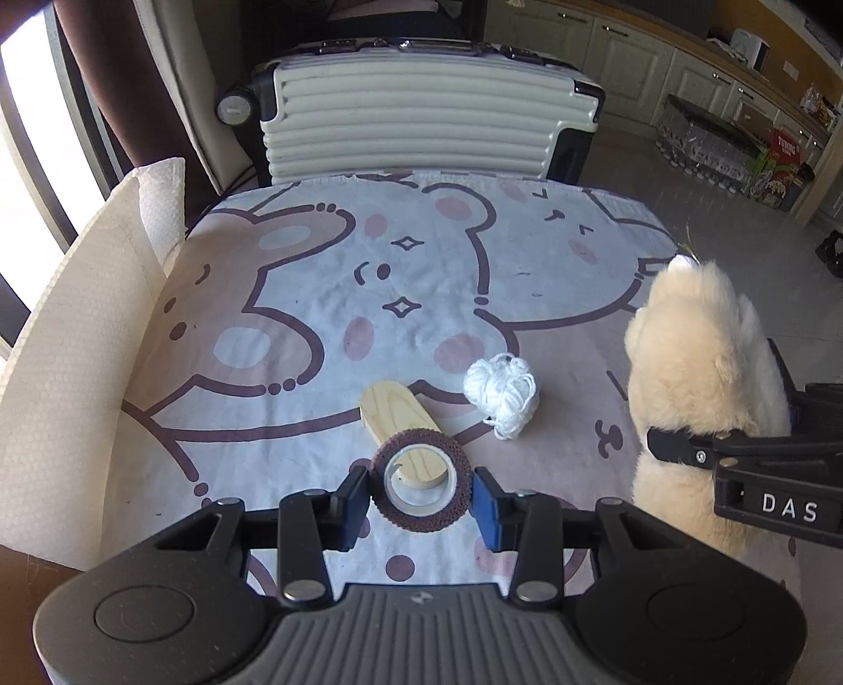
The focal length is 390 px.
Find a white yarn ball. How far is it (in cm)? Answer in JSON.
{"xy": [503, 393], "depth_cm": 30.2}
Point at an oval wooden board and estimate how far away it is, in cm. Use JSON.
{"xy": [398, 417], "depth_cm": 30.3}
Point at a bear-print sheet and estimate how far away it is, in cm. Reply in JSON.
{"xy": [316, 295], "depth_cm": 39.0}
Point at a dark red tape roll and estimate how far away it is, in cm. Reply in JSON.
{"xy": [420, 481], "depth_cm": 14.9}
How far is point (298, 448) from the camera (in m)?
0.311
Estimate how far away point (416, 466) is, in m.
0.150
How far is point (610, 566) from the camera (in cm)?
6.8
